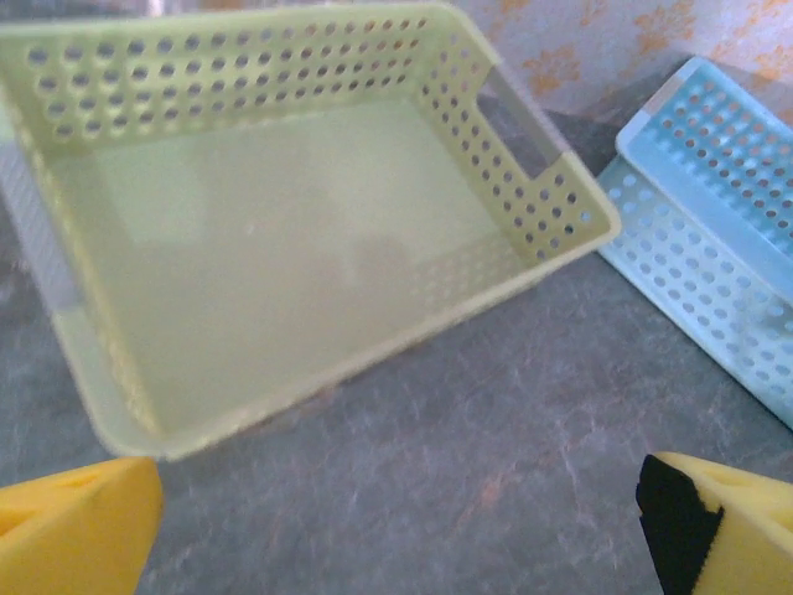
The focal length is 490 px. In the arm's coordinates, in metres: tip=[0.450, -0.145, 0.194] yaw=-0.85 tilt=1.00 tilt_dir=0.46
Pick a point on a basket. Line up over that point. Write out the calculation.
Basket: at (260, 201)
Spot straight below the gripper: (271, 530)
Error right in the picture ≈ -0.029 m
Error up in the picture ≈ 0.193 m
Picture right, in the arm's axes = (cos(yaw), sin(yaw)) = (cos(-0.85), sin(-0.85)) = (0.660, -0.751)
Picture up, in the arm's axes = (-sin(yaw), cos(yaw)) = (0.751, 0.660)
Move = error right × picture right + error up × picture up = -0.029 × (0.660, -0.751) + 0.193 × (0.751, 0.660) = (0.126, 0.149) m
Target = tip + move = (0.450, -0.145) + (0.126, 0.149) = (0.576, 0.004) m
Distance to move = √(0.126² + 0.149²) = 0.195 m
Already lined up (within 0.02 m)? 0.195 ≥ 0.02, so no
